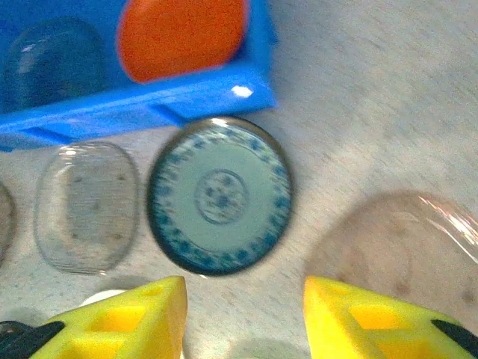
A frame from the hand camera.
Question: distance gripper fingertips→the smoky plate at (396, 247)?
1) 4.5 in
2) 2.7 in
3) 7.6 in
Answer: 3)

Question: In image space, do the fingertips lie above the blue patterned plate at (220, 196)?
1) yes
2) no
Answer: 2)

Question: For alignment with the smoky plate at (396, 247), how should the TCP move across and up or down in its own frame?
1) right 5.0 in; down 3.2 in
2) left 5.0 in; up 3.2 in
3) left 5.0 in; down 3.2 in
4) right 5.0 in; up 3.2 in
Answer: 1)

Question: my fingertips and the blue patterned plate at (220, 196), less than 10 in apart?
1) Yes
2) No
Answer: 1)

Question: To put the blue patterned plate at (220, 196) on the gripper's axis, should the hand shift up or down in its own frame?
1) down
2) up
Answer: 1)

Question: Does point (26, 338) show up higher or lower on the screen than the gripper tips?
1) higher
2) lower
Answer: 2)

